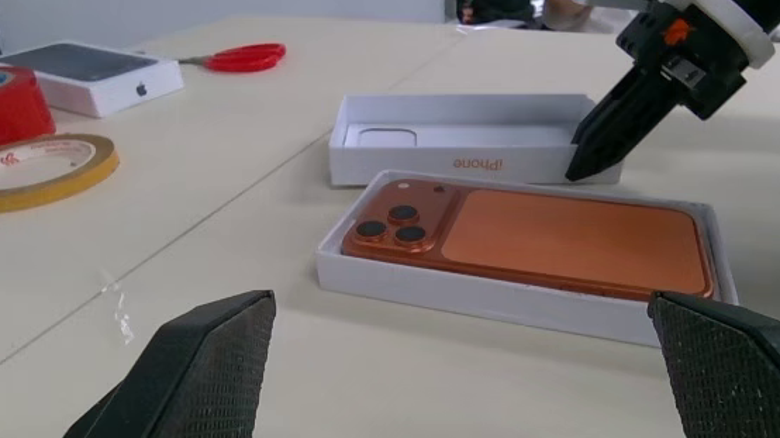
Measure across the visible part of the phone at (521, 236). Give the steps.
Actual size ≈ 15.6 cm
Endpoints: (360, 216), (709, 260)
Size in pixels = √((709 − 360)² + (260 − 216)²) = 352 px
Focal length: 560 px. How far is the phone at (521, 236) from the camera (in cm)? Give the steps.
Distance from the camera = focal length × actual size / size in pixels = 560 × 15.6 / 352 = 24.8 cm
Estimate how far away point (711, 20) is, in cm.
26.8
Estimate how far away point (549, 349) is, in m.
0.220
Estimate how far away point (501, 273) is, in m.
0.232
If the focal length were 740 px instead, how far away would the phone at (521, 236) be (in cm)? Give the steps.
Distance from the camera = focal length × actual size / size in pixels = 740 × 15.6 / 352 = 32.8 cm
